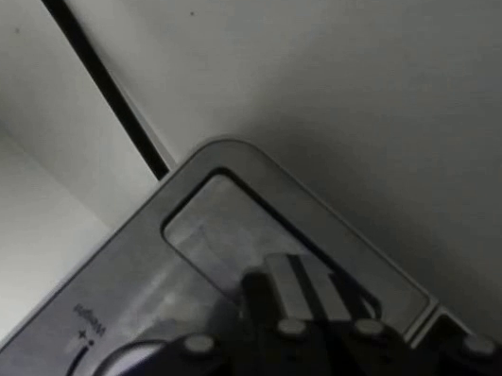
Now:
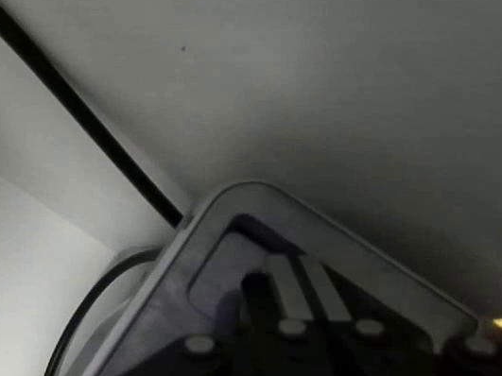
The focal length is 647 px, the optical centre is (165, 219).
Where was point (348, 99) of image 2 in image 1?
[323, 70]
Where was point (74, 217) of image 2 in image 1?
[93, 206]
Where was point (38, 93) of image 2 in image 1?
[70, 64]
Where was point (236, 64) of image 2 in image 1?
[235, 34]
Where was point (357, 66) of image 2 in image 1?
[330, 36]
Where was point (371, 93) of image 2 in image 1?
[341, 63]
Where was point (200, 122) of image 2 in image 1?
[204, 95]
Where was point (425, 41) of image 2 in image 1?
[381, 10]
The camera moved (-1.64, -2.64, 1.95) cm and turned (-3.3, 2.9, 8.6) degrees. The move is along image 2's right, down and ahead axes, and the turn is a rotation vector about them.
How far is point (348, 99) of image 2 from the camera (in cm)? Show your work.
Same point in image 1: (323, 70)
Lens distortion: small
Without the rotation = (323, 70) rotated by (3.3, -2.9, -8.6) degrees = (264, 12)
Disparity in y = 12 - 99 = -87 px
Pixels from centre = 12 - 219 = -207 px
Depth = (focal length · move down - pixels from centre · move ahead) / disparity = (647 · (-2.64) - (-207) · 1.95) / (-87) = (-1708.08 - (-403.65)) / (-87) = -1304.43 / (-87) = 15.0 cm
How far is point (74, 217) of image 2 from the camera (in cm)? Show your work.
Same point in image 1: (93, 206)
Lens distortion: small
Without the rotation = (93, 206) rotated by (3.3, -2.9, -8.6) degrees = (56, 182)
Disparity in y = 182 - 217 = -35 px
Pixels from centre = 182 - 219 = -37 px
Depth = (focal length · move down - pixels from centre · move ahead) / disparity = (647 · (-2.64) - (-37) · 1.95) / (-35) = (-1708.08 - (-72.15)) / (-35) = -1635.93 / (-35) = 46.7 cm
